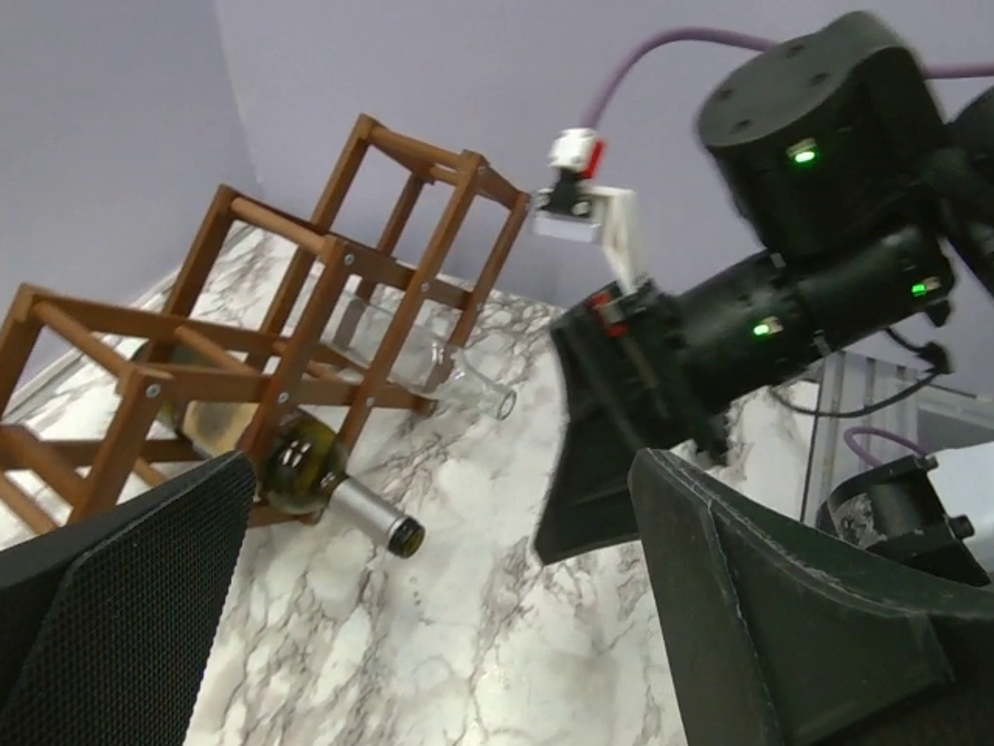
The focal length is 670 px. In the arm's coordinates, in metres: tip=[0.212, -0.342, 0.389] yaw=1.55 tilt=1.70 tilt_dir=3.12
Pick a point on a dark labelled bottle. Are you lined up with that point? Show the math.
Dark labelled bottle: at (305, 482)
Going straight down, the gripper lands: below the picture
Gap right in the picture: about -0.112 m
Gap up in the picture: about 0.217 m
Picture right, in the arm's axes = (cos(yaw), sin(yaw)) = (cos(1.55), sin(1.55)) = (0.021, 1.000)
Picture up, in the arm's axes = (-sin(yaw), cos(yaw)) = (-1.000, 0.021)
Move = gap right * picture right + gap up * picture up = -0.112 * (0.021, 1.000) + 0.217 * (-1.000, 0.021) = (-0.219, -0.107) m
New position = tip + move = (0.212, -0.342) + (-0.219, -0.107) = (-0.007, -0.449) m
Length of the move = sqrt((-0.219)^2 + (-0.107)^2) = 0.244 m
Lined up (within 0.02 m)? 0.244 >= 0.02, so no
